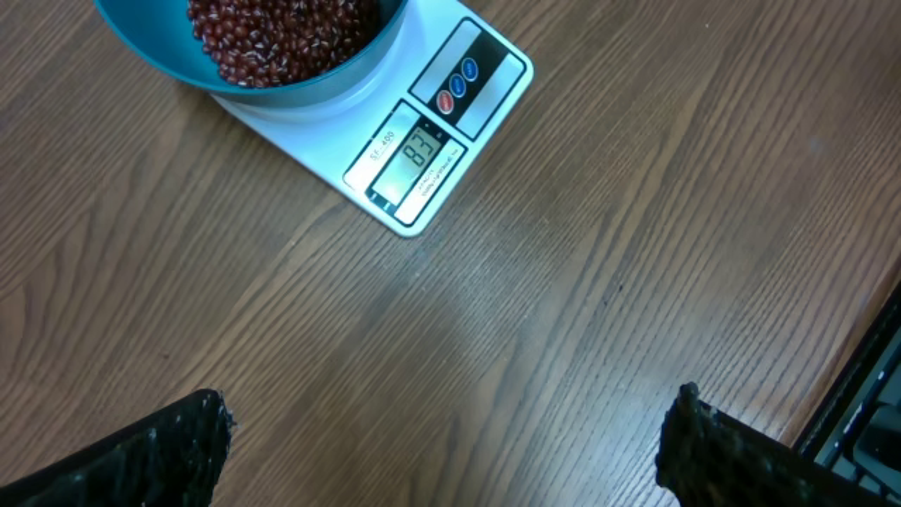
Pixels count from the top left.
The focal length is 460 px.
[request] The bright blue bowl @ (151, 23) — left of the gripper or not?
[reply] Yes.
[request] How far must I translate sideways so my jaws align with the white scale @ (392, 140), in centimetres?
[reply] 4.0 cm to the left.
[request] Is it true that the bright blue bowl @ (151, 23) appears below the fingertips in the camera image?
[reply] No.
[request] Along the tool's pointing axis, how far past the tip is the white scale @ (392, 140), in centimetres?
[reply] 23.1 cm.
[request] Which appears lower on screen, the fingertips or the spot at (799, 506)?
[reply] The spot at (799, 506).
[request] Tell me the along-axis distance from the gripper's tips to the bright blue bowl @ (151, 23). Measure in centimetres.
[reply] 19.9 cm.
